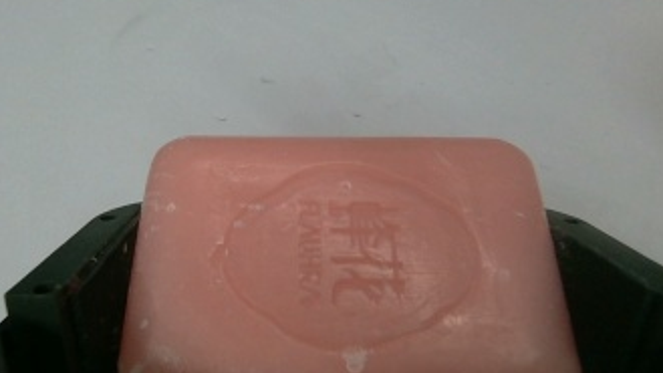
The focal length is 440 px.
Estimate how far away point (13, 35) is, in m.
0.190
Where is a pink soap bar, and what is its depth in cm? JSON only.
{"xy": [347, 295], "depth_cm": 7.3}
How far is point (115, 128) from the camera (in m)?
0.161
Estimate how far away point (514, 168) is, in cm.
8.5
